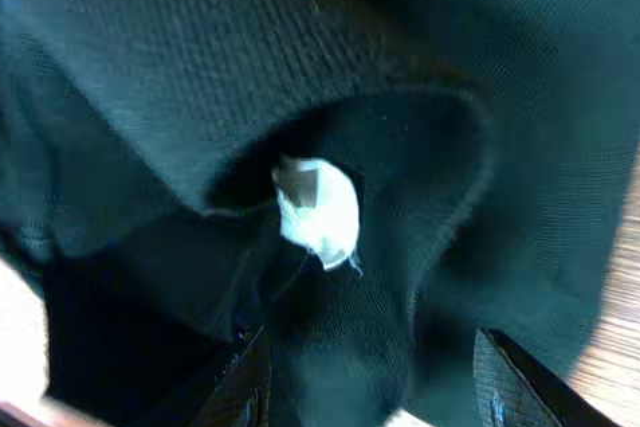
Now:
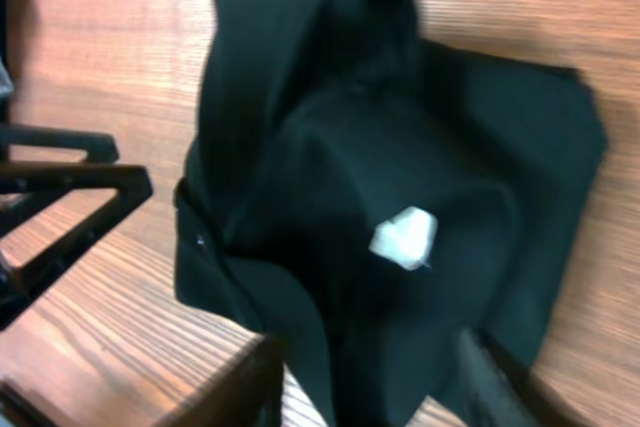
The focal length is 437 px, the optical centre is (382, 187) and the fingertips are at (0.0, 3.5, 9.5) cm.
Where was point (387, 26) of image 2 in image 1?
out of view
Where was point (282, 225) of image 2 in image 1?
[112, 215]
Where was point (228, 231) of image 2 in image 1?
[38, 246]
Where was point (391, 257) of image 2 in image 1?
[306, 245]
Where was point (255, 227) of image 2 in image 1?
[73, 229]
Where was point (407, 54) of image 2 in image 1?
out of view
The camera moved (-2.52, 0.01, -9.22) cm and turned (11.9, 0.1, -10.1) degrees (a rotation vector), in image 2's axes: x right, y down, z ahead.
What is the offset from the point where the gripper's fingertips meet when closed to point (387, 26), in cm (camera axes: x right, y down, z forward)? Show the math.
In image 1: out of view, so can't triangulate
Estimated depth ≈ 17.1 cm
Right of the camera = (x - centre x) × depth / focal length = (387 - 382) × 17.1 / 437 = 0.2 cm
Down from the camera = (y - centre y) × depth / focal length = (26 - 187) × 17.1 / 437 = -6.3 cm
Offset = (right, down, depth) - fingertips = (0.2, -6.3, 17.1) - (0.0, 3.5, 9.5) = (0.2, -9.8, 7.6) cm
Between the fingers? no
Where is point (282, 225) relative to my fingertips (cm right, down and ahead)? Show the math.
In image 1: (112, 215)
Lens distortion: small
Corrected for the turn = (112, 215) rotated by (-11.9, -0.1, 10.1) degrees = (96, 258)
Shift in x = 96 - 282 = -186 px
Pixels from centre = 96 - 382 = -286 px
Depth = (focal length × move right - pixels from centre × move ahead) / shift = (437 × (-2.52) - (-286) × (-9.22)) / (-186) = (-1101.24 - 2636.92) / (-186) = -3738.16 / (-186) = 20.1 cm
Right of the camera = (x - centre x) × depth / focal length = (282 - 382) × 20.1 / 437 = -4.6 cm
Down from the camera = (y - centre y) × depth / focal length = (225 - 187) × 20.1 / 437 = 1.7 cm
Offset = (right, down, depth) - fingertips = (-4.6, 1.7, 20.1) - (0.0, 3.5, 9.5) = (-4.6, -1.8, 10.6) cm
Between the fingers? no
